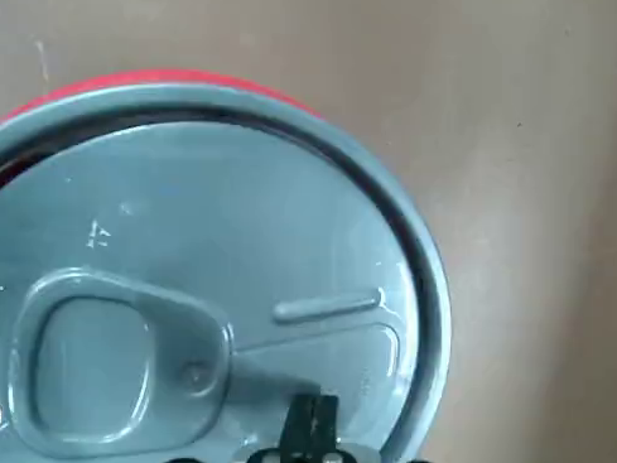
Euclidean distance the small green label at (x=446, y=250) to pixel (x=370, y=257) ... Not found
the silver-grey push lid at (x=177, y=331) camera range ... 15cm
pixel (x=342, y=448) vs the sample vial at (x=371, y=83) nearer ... No sample vial in view
